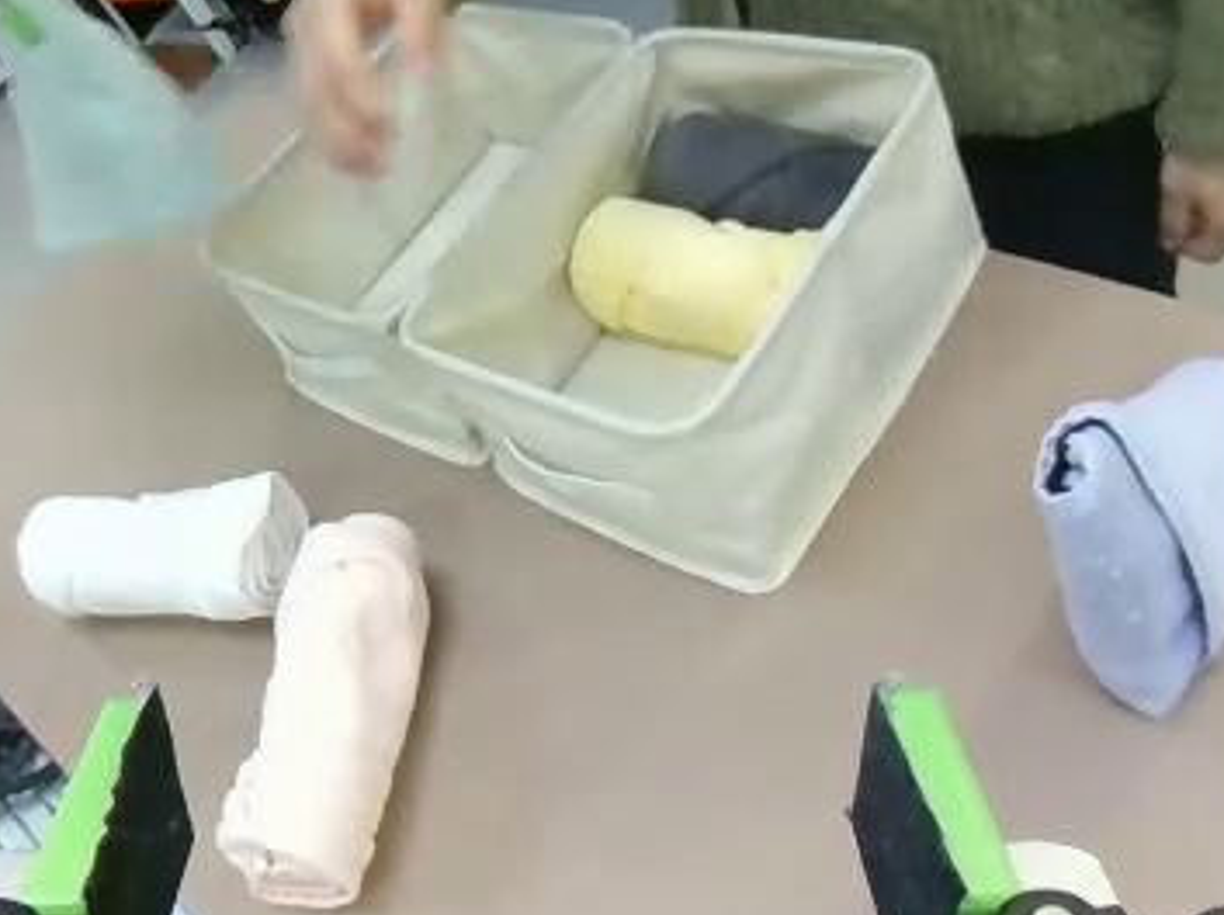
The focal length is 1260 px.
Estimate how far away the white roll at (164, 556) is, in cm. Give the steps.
Actual size ≈ 7.7 cm
Endpoints: (157, 497), (172, 614)
Size in pixels = √((172 - 157)² + (614 - 497)²) = 118 px
Distance = focal length × actual size / size in pixels = 1260 × 7.7 / 118 = 82.2 cm
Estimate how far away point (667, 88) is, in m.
0.80
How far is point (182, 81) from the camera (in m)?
3.49
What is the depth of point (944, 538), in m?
0.63
